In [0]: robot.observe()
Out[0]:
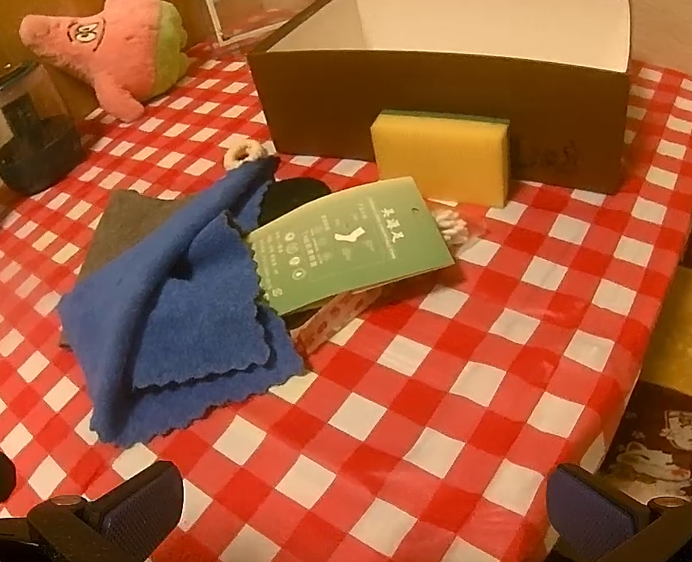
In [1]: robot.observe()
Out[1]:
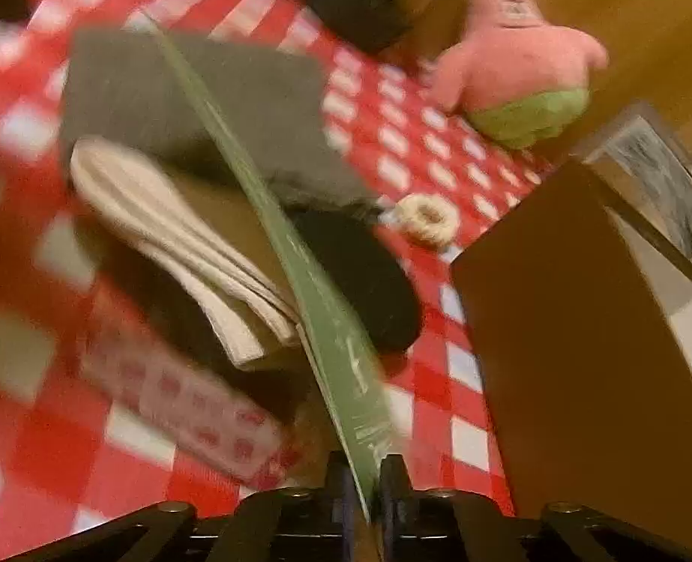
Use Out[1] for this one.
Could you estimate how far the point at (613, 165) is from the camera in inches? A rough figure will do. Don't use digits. twenty-five inches
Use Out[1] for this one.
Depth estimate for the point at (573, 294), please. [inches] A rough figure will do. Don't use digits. eleven inches
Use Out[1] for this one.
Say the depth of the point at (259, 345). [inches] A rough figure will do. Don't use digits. seven inches
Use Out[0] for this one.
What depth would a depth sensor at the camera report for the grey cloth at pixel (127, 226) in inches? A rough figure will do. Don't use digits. nineteen inches
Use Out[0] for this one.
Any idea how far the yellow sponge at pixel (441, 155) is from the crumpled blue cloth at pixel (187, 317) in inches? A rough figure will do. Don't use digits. nine inches
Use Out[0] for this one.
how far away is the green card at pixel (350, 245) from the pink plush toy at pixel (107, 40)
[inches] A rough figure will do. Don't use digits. twenty-one inches
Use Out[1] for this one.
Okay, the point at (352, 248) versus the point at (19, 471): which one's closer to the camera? the point at (19, 471)
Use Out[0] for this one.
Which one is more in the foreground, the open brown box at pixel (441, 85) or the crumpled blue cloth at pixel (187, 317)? the crumpled blue cloth
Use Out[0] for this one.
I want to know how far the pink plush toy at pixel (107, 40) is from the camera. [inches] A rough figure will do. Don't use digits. twenty-six inches
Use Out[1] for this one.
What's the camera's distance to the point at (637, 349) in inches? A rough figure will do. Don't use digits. nine inches
